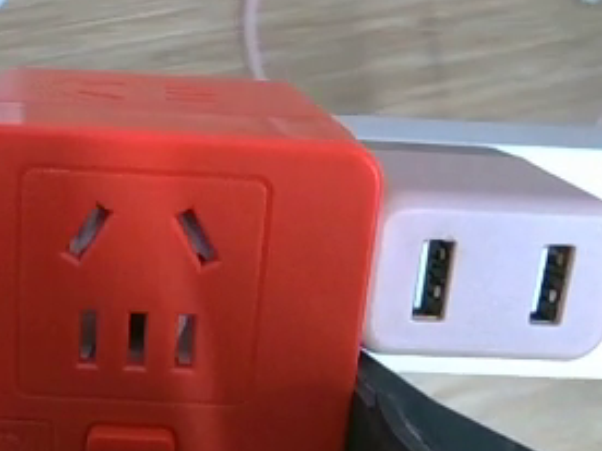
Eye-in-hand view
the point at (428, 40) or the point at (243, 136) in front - the point at (243, 136)
